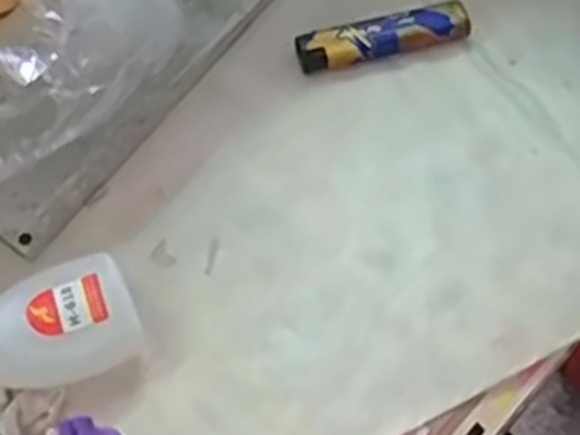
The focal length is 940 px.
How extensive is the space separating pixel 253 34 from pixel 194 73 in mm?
40

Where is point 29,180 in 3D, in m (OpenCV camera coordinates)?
(-0.113, -0.016, 0.401)

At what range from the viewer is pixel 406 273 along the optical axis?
0.40 meters

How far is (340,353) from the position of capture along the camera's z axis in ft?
1.27

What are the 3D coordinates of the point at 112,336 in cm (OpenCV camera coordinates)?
(-6.9, 4.6, 36.0)

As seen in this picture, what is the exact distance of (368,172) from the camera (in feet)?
1.39

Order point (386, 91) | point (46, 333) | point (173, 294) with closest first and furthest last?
point (46, 333) → point (173, 294) → point (386, 91)

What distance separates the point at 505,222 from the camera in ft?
1.36

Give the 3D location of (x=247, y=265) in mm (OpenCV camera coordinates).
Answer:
(-18, 20, 401)

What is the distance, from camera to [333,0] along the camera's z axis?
46.0cm

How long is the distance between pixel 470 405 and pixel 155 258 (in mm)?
141

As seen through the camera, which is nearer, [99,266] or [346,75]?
[99,266]

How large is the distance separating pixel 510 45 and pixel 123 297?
0.22 metres

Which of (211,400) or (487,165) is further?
(487,165)

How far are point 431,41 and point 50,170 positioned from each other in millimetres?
184

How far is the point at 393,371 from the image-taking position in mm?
384

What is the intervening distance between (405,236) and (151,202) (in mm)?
111

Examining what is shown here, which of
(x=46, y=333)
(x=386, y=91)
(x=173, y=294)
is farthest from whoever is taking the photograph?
(x=386, y=91)

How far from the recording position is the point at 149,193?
1.349 ft

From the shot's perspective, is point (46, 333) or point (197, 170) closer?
point (46, 333)

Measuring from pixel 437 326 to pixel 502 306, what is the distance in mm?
29

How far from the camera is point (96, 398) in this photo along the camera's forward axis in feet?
1.24

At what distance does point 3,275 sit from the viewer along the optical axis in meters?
0.39
